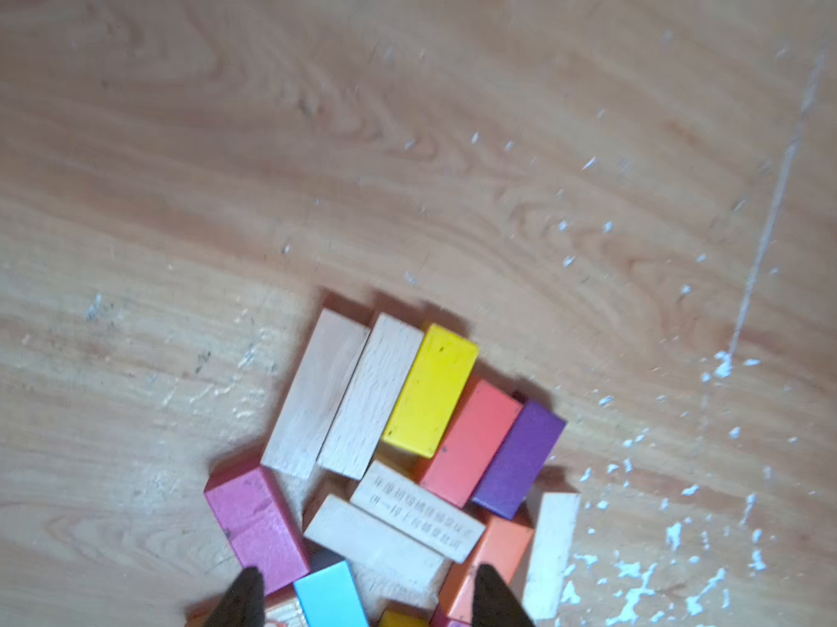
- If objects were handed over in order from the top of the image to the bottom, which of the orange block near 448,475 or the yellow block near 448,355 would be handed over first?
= the yellow block
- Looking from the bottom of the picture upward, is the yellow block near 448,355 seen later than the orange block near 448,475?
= yes
